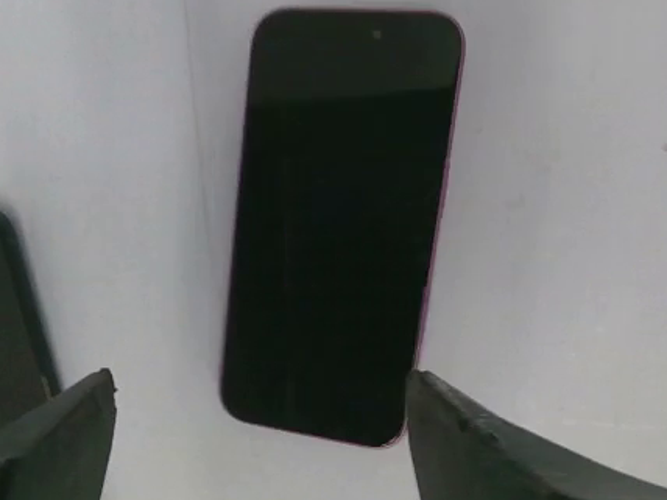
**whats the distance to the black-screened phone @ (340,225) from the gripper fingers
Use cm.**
Approximately 8.3 cm

